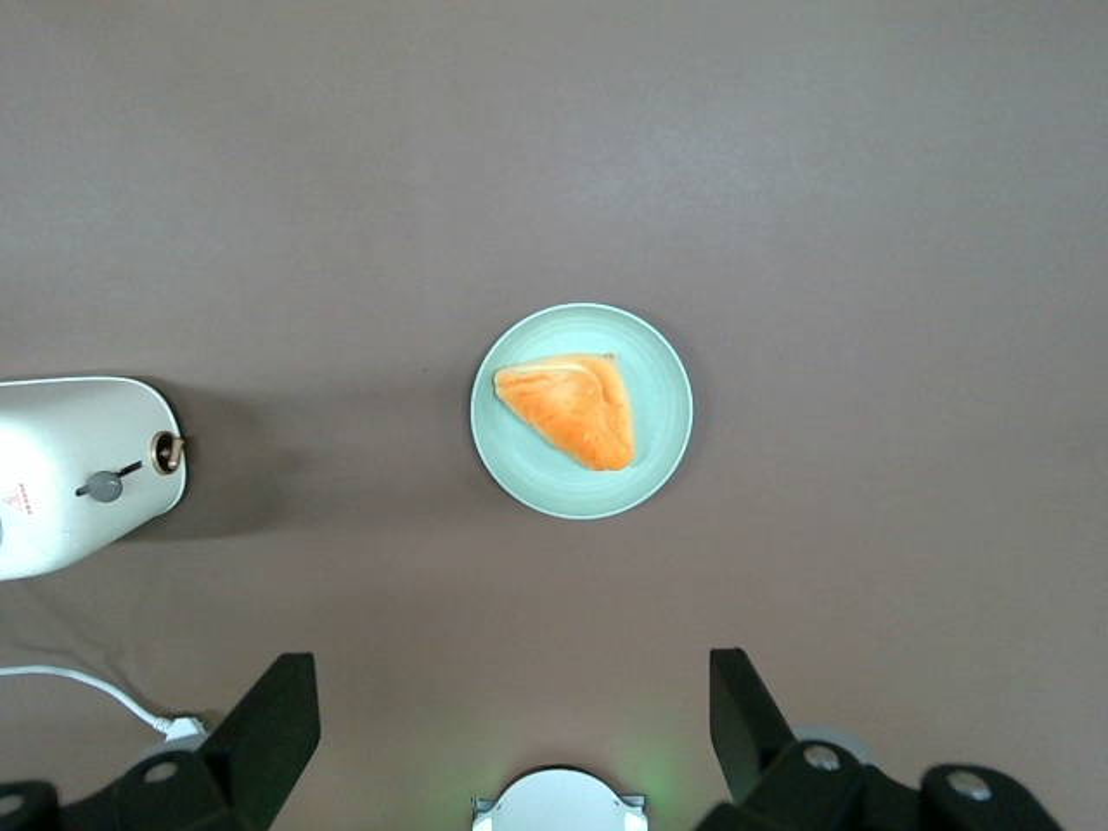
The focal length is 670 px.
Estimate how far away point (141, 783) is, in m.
0.092
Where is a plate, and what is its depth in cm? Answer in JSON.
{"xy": [521, 459], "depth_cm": 62.3}
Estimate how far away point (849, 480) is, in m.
0.636
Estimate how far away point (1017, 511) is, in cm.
64.3
